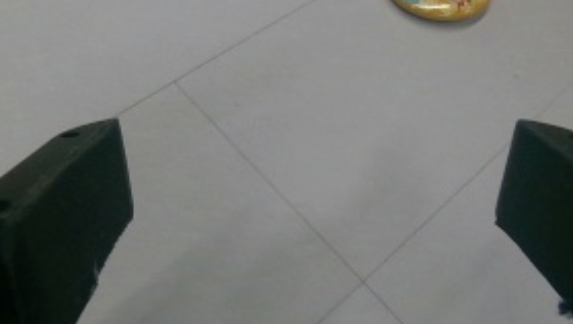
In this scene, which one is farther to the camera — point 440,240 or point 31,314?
point 440,240

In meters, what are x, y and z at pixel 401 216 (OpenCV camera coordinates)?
(0.035, 0.017, 0.136)

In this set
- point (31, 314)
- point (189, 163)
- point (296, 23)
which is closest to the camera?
point (31, 314)

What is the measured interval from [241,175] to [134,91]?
1.95 inches

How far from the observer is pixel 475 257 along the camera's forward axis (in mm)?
131

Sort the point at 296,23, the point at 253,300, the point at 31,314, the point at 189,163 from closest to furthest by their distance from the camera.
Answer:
the point at 31,314
the point at 253,300
the point at 189,163
the point at 296,23

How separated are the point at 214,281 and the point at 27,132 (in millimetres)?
79

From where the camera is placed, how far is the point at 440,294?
4.92 inches

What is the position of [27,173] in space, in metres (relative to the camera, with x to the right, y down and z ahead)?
(-0.041, 0.002, 0.071)

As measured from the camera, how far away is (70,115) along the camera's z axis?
147 millimetres

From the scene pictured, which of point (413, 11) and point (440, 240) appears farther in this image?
point (413, 11)

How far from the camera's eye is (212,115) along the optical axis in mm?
151

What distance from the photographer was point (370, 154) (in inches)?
5.78

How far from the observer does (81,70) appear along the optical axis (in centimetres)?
15.7

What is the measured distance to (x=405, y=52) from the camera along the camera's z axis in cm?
17.0

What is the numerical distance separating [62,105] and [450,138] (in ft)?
0.429

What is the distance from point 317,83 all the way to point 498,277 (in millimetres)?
86

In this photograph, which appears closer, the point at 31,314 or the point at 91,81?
the point at 31,314

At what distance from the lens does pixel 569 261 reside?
0.240 feet

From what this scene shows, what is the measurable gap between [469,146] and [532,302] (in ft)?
0.173

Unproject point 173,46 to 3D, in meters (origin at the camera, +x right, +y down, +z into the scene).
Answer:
(-0.041, -0.042, 0.165)

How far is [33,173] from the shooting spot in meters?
0.071

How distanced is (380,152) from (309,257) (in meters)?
0.044
